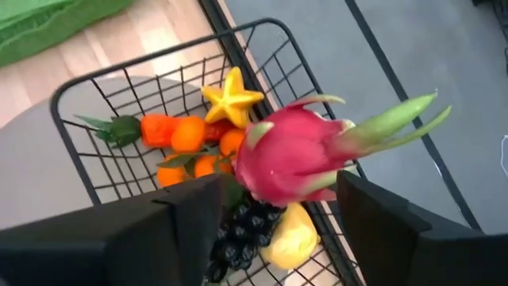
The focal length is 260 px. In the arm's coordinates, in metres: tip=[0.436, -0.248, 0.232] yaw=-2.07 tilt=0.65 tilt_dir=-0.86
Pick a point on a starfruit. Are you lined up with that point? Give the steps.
Starfruit: at (230, 97)
Where the gripper would land if lowered vertically: (214, 199)
Offset right in the picture: about -0.001 m
Offset up in the picture: about 0.094 m
Picture right, in the arm's axes = (cos(yaw), sin(yaw)) = (cos(-2.07), sin(-2.07)) = (-0.479, -0.878)
Picture up, in the arm's axes = (-sin(yaw), cos(yaw)) = (0.878, -0.479)
Move = offset right * picture right + offset up * picture up = -0.001 * (-0.479, -0.878) + 0.094 * (0.878, -0.479) = (0.083, -0.044) m
Goal = tip + move = (0.436, -0.248) + (0.083, -0.044) = (0.519, -0.292) m
Length of the move = sqrt(0.083^2 + (-0.044)^2) = 0.094 m
Lined up (within 0.02 m)? 0.094 >= 0.02, so no
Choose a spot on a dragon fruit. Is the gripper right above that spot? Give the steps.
Dragon fruit: at (294, 155)
Where the gripper would land if lowered vertically: (214, 199)
Offset right in the picture: about 0.031 m
Offset up in the picture: about 0.025 m
Picture right, in the arm's axes = (cos(yaw), sin(yaw)) = (cos(-2.07), sin(-2.07)) = (-0.479, -0.878)
Picture up, in the arm's axes = (-sin(yaw), cos(yaw)) = (0.878, -0.479)
Move = offset right * picture right + offset up * picture up = 0.031 * (-0.479, -0.878) + 0.025 * (0.878, -0.479) = (0.007, -0.039) m
Goal = tip + move = (0.436, -0.248) + (0.007, -0.039) = (0.443, -0.287) m
Length of the move = sqrt(0.007^2 + (-0.039)^2) = 0.040 m
Lined up (within 0.02 m)? 0.040 >= 0.02, so no
